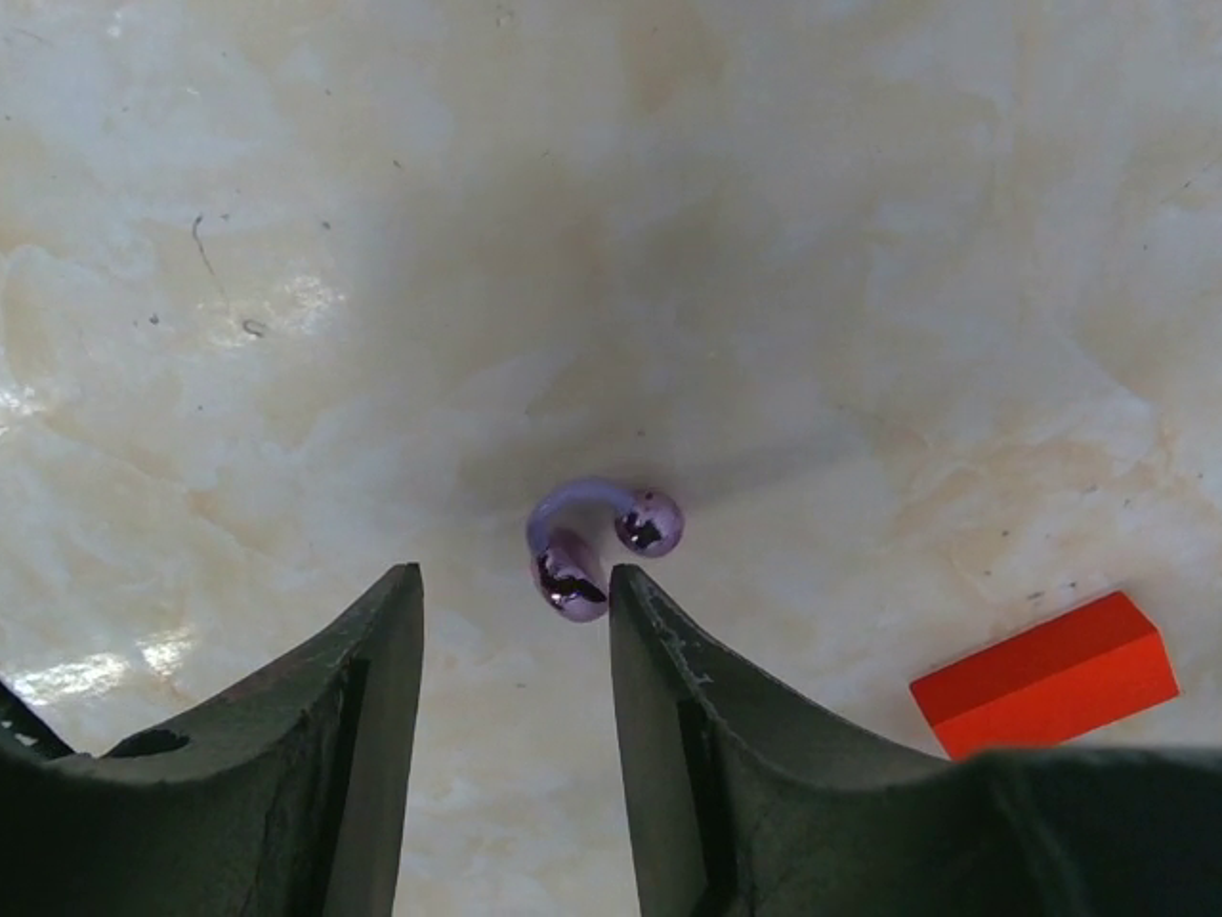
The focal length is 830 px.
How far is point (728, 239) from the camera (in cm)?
13.2
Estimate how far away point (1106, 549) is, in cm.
17.3
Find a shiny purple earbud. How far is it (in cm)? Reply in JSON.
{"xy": [648, 524], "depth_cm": 16.0}
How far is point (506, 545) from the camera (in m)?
0.16
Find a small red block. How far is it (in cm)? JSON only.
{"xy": [1081, 669], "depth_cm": 17.6}
